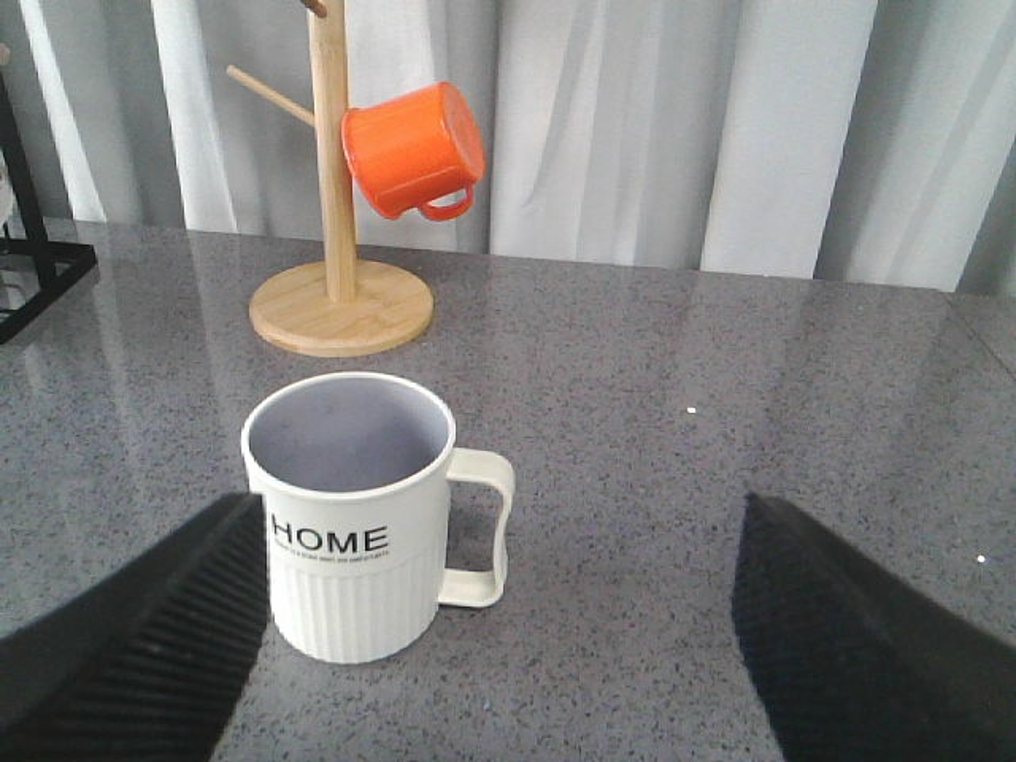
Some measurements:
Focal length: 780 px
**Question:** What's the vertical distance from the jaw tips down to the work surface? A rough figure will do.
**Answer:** 20 cm

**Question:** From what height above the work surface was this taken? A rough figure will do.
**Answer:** 29 cm

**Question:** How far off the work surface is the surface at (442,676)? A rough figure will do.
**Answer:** 0 cm

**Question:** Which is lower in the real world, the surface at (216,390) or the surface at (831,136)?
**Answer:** the surface at (216,390)

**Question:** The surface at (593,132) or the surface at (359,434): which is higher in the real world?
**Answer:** the surface at (593,132)

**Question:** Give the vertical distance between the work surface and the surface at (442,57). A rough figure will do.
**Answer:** 16 cm

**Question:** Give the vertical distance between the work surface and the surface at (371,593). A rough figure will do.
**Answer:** 5 cm

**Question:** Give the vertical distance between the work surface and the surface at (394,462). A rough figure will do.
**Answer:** 5 cm

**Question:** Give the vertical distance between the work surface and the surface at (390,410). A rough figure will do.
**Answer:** 8 cm

